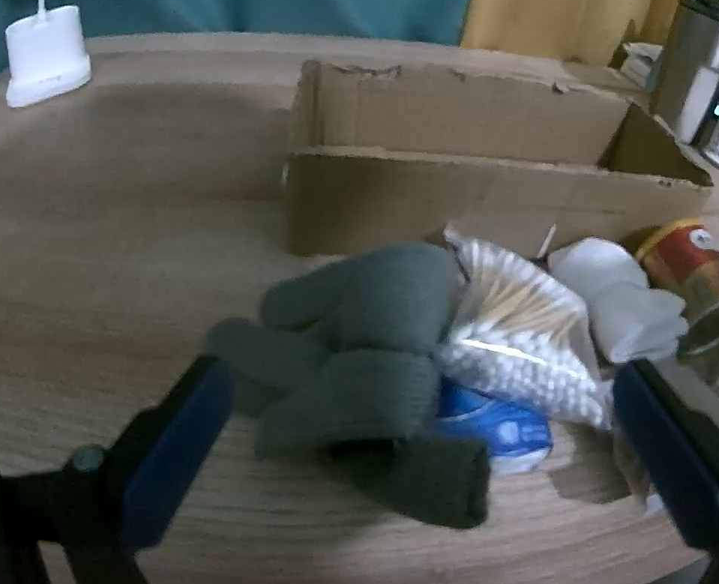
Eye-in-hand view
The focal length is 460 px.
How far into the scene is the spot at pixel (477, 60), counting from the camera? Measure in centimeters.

50.3 cm

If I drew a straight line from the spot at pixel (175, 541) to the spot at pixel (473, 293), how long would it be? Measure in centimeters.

16.1 cm

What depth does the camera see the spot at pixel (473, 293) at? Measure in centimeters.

19.1 cm

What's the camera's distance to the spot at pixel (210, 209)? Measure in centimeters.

27.6 cm

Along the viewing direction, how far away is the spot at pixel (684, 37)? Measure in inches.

12.9 in

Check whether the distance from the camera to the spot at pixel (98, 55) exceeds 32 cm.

Yes

